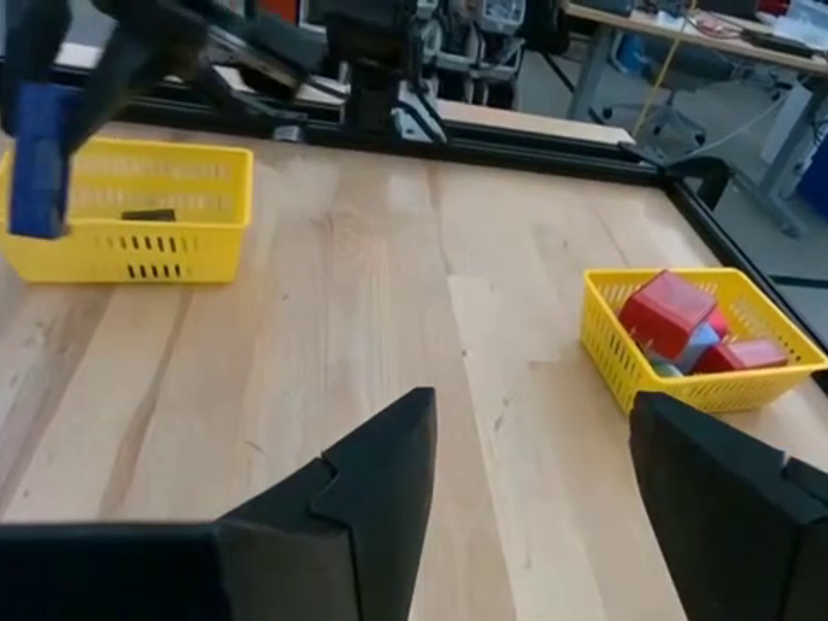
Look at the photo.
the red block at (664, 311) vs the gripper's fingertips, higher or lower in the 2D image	higher
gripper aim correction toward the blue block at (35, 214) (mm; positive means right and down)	-193, -14
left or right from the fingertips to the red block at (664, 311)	right
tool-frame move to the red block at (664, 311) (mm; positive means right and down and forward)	110, 69, 242
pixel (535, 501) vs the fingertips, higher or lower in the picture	lower
